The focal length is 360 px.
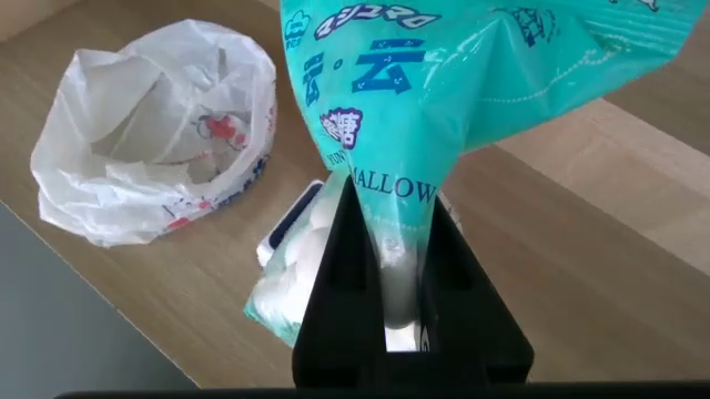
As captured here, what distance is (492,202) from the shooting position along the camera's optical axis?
0.502 metres

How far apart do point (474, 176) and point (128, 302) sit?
0.464m

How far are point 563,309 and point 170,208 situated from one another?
18.92 inches

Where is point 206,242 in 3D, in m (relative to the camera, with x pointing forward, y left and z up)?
(0.441, 0.181, -0.054)

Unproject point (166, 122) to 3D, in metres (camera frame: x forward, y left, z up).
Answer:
(0.497, 0.260, 0.104)

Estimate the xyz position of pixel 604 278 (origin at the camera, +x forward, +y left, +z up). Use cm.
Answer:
(46.9, -32.2, -10.5)

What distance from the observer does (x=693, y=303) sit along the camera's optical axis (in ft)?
1.531

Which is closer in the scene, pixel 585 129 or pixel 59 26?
pixel 585 129

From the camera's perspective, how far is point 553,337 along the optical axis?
1.410 feet

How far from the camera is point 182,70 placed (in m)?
0.496

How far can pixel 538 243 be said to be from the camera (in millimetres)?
482

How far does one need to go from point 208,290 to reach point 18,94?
1.345 feet

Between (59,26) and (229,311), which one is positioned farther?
(59,26)

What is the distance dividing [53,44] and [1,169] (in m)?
0.218

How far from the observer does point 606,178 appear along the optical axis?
1.533 feet

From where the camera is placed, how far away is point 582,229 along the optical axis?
497mm

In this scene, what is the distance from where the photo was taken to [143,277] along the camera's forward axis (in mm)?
418

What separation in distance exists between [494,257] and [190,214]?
378 millimetres

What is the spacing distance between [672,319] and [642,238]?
0.107m

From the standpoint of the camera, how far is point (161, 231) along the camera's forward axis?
0.425 m
